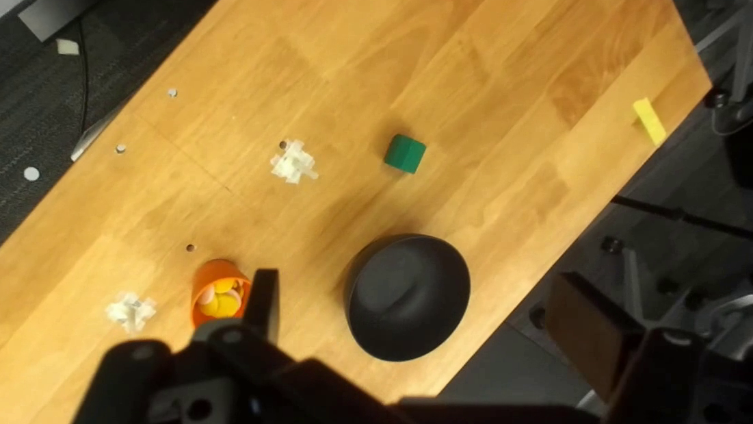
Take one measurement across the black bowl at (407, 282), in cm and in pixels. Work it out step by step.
Real size ≈ 16.2 cm
Opposite edges: (407, 234), (407, 359)
Apparent size = 359 − 234 = 125 px
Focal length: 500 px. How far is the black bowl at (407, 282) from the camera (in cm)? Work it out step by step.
Depth = focal length × real size / apparent size = 500 × 16.2 / 125 = 64.8 cm
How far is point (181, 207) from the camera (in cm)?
56.2
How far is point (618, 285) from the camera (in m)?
1.860
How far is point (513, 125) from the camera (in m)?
0.669
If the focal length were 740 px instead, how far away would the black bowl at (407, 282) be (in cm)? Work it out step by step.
Depth = focal length × real size / apparent size = 740 × 16.2 / 125 = 95.9 cm
